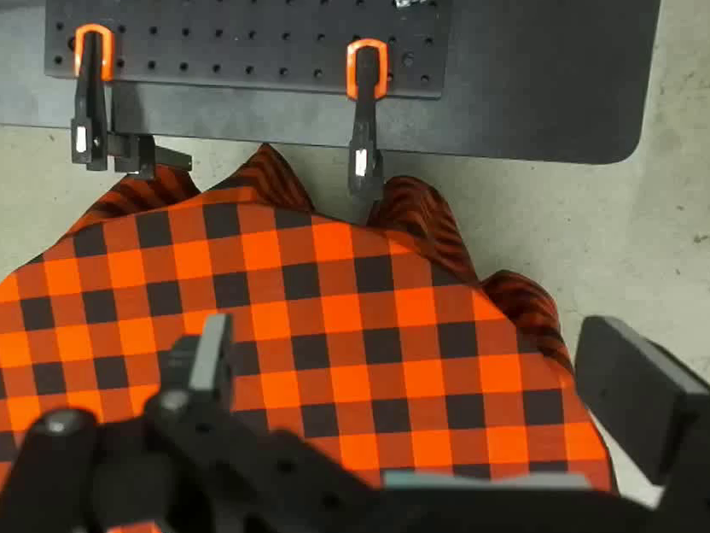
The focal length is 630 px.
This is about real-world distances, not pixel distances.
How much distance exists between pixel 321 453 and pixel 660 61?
1461mm

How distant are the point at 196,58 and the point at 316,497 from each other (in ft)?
1.668

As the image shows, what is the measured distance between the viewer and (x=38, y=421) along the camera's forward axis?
0.103 metres

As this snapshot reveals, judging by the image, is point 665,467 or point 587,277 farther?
point 587,277

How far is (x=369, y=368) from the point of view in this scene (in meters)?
0.711

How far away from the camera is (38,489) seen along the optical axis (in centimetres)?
8.6

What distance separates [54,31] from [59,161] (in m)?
1.047

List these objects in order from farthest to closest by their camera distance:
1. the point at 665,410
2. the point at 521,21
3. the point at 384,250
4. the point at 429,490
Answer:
1. the point at 384,250
2. the point at 521,21
3. the point at 665,410
4. the point at 429,490

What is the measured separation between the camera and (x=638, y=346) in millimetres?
149

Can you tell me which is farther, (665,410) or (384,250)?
(384,250)

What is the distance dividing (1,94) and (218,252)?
0.273 meters

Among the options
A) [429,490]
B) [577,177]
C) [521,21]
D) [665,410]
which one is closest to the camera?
[429,490]

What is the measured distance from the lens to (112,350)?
72.7cm

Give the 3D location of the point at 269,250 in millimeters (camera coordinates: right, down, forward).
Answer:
(-97, -18, 700)

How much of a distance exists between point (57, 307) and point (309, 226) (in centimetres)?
32.4

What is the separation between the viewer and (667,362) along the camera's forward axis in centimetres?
14.0

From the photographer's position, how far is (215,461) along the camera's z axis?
3.79 inches

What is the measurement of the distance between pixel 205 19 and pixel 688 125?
3.822ft

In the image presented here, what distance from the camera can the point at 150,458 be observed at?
4.20 inches

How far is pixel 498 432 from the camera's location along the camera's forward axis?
2.338 ft

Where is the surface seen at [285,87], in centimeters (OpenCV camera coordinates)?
(-6.0, -15.3, 53.3)

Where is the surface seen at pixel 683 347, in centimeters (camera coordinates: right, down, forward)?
(69.7, 17.3, 143.0)

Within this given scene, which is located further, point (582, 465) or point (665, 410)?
point (582, 465)
